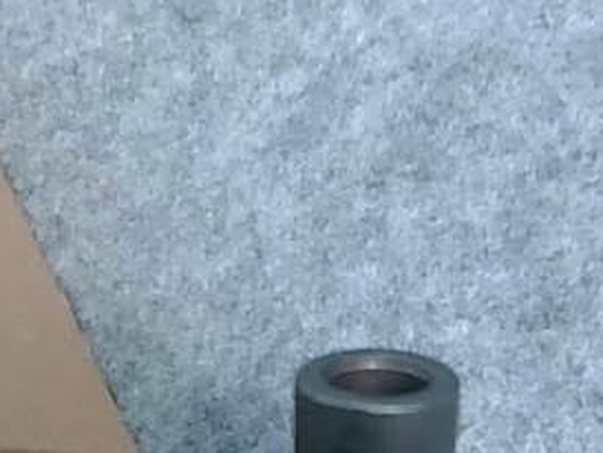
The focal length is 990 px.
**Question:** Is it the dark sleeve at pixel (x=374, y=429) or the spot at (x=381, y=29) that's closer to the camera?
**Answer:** The dark sleeve at pixel (x=374, y=429) sits closer.

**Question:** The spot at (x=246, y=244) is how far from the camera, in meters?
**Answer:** 0.199 meters or so.

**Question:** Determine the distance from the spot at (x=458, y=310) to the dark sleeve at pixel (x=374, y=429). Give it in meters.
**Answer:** The distance is about 0.078 meters.

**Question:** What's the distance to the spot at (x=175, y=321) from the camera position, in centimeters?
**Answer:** About 20.2 centimeters from the camera.

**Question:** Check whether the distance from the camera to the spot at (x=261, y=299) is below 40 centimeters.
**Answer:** Yes

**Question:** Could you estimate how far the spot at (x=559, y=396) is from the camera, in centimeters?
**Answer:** Its depth is about 16.7 centimeters.

